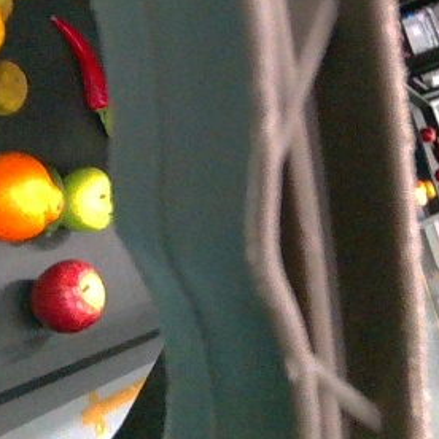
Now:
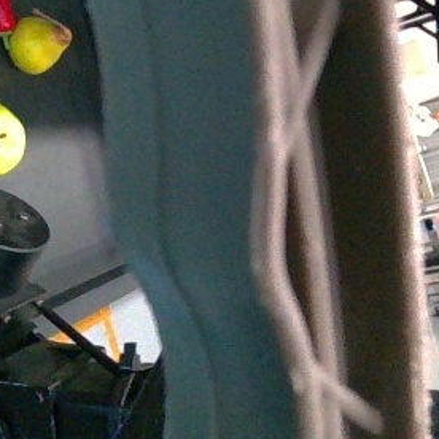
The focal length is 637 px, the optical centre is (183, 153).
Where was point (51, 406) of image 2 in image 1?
hidden
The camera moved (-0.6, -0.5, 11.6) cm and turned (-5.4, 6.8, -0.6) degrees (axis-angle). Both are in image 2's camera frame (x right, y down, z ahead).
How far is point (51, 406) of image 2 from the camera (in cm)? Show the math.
Same point in image 1: hidden, so can't triangulate
Estimated depth ≈ 30.7 cm
